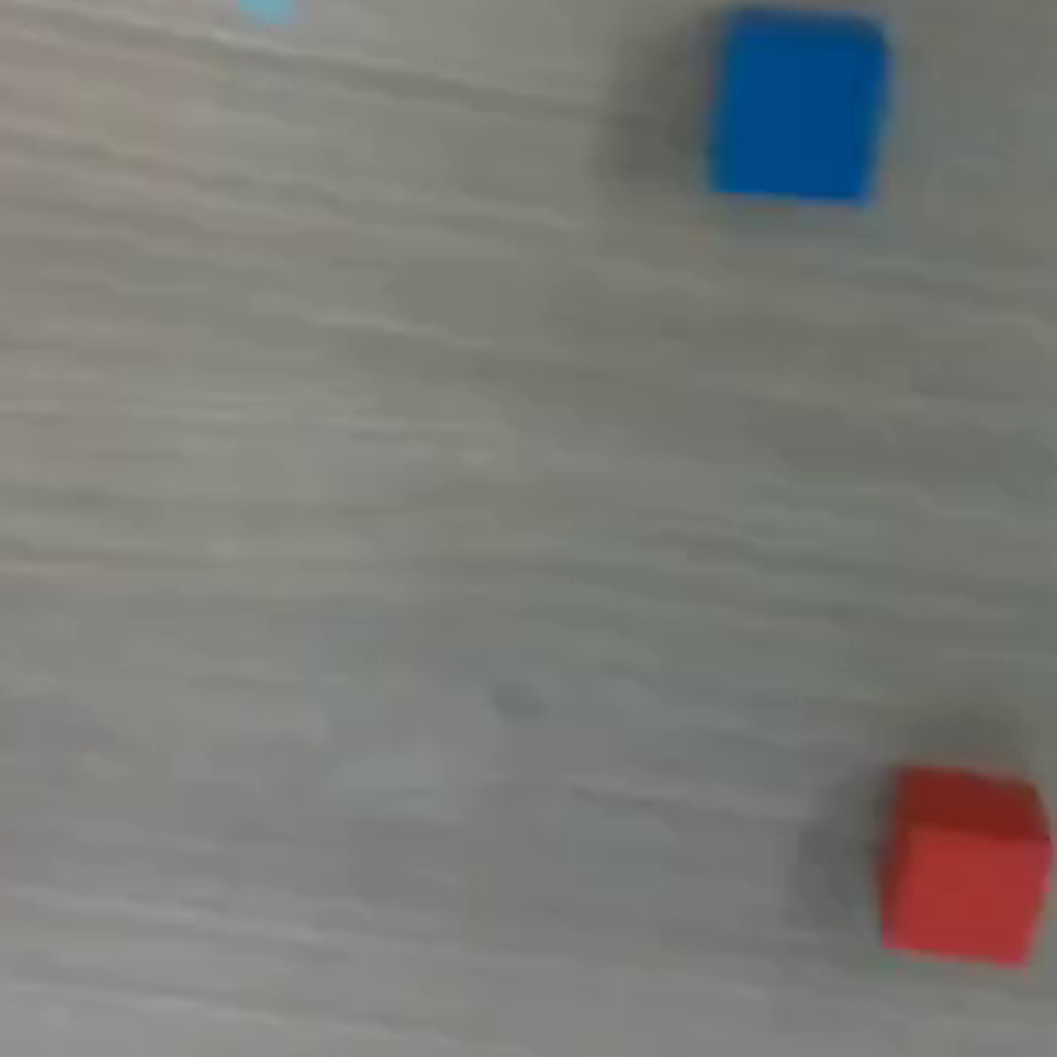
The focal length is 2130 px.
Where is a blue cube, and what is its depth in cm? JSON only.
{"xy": [799, 71], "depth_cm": 32.3}
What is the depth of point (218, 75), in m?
0.350
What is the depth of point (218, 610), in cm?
38.5
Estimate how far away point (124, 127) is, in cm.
35.3
